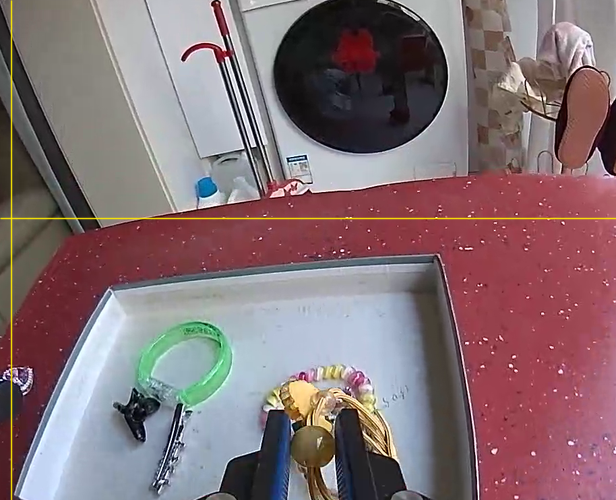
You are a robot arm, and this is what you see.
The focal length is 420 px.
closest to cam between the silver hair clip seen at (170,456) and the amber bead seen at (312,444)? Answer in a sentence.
The amber bead is in front.

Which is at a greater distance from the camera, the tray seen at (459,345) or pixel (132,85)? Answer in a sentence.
Pixel (132,85) is farther.

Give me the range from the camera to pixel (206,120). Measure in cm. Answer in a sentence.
The camera is 126.7 centimeters from pixel (206,120).

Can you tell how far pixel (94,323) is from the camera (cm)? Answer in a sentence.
It's 32.8 centimeters away.

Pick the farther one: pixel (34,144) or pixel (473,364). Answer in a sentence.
My answer is pixel (34,144).

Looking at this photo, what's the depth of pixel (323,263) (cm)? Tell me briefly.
Depth: 31.9 centimeters.

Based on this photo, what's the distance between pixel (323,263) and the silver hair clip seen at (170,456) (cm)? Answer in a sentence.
It comes to 17.9 centimeters.

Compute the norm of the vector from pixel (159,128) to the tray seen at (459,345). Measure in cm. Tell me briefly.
Close to 106.2 centimeters.

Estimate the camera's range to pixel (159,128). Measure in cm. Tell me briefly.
Maybe 107.7 centimeters.

